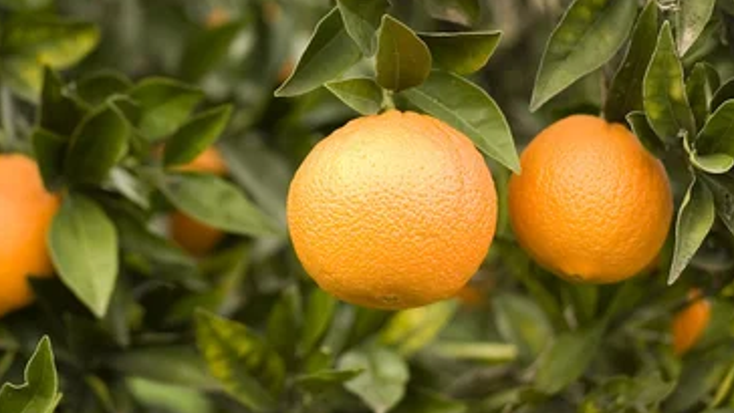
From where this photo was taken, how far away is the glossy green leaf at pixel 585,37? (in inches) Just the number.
32.2
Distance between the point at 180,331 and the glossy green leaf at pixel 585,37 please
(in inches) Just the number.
10.9
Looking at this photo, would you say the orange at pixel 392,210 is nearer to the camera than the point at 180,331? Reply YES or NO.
YES
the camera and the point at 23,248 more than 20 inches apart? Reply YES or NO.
YES
